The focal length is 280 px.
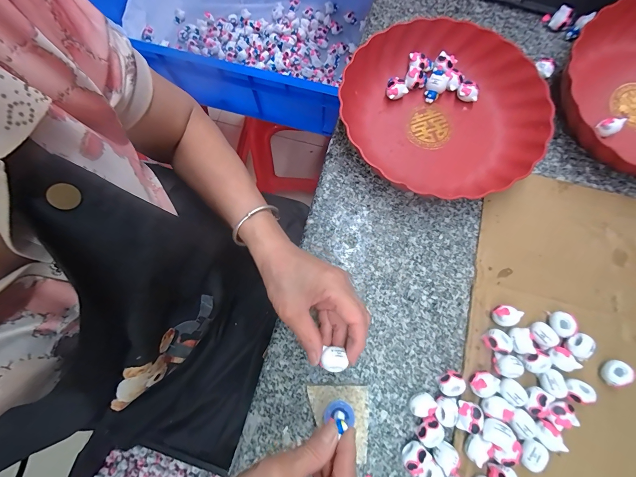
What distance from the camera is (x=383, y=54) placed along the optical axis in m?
0.379

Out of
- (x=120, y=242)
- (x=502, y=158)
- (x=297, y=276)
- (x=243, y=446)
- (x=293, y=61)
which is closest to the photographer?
(x=120, y=242)

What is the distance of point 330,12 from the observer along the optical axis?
0.766 m

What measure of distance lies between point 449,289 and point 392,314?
0.073 meters

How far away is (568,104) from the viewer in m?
0.348

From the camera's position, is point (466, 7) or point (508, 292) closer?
point (508, 292)

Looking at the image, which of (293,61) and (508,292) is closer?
(508,292)

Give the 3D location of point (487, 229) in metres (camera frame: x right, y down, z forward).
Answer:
(0.205, -0.010, 0.346)

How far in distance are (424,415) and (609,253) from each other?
11.34 inches

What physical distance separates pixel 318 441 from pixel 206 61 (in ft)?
2.082

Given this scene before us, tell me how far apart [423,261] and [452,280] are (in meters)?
0.039

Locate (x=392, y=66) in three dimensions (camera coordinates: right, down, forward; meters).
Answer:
(0.102, -0.237, 0.393)

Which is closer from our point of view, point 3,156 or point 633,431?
point 3,156

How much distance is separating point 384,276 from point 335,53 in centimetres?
62.7

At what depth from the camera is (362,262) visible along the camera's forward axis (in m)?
0.339

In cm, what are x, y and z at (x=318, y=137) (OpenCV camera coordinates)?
(0.3, -42.0, 118.0)

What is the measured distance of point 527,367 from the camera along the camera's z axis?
0.289 m

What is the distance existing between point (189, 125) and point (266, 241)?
15.6 cm

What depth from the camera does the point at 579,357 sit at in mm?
292

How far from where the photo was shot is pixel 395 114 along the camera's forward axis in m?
0.388

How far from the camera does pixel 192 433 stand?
1.216 ft

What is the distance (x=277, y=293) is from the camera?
26.4cm

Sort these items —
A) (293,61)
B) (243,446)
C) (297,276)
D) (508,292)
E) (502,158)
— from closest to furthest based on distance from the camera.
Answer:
(297,276) < (243,446) < (508,292) < (502,158) < (293,61)
